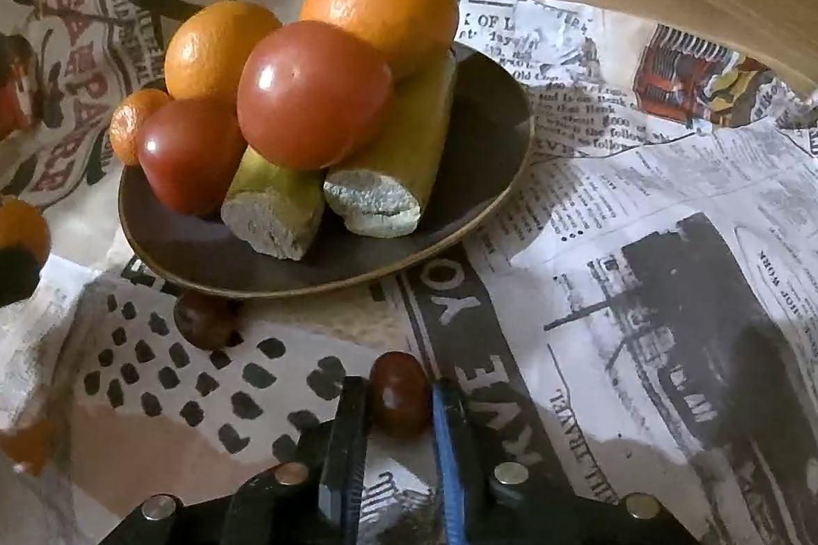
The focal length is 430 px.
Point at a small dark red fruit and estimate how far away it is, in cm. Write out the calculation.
Position in the image: (400, 390)
Edges: (398, 351), (401, 438)
Size in the image = √((401 − 398)² + (438 − 351)²) = 87 px
Actual size ≈ 2.5 cm
Distance = focal length × actual size ÷ size in the image = 430 × 2.5 ÷ 87 = 12.4 cm
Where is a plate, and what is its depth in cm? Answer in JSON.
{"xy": [497, 154], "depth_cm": 16.1}
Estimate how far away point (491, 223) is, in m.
0.162
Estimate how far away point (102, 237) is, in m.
0.183
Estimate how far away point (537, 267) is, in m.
0.149
